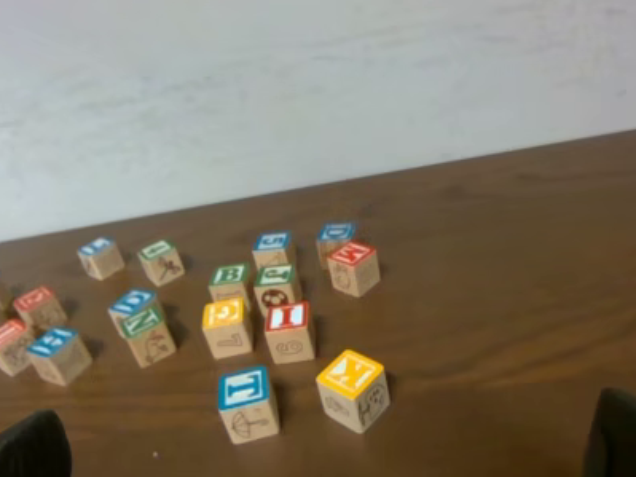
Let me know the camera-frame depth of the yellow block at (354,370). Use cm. approximately 30.5 centimetres
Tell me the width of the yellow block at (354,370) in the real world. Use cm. approximately 2.9 centimetres
